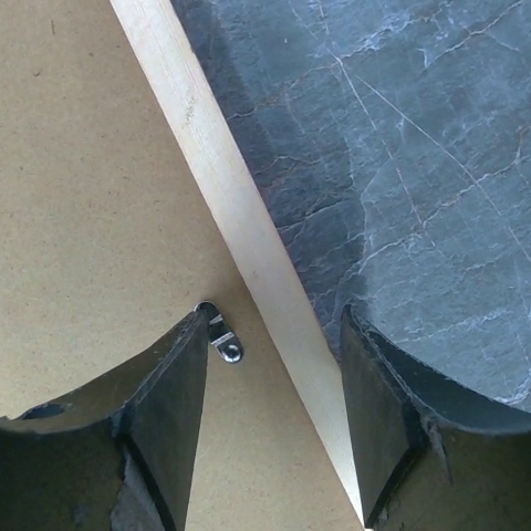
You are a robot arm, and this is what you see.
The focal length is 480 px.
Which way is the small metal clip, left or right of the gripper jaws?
Going by the photo, left.
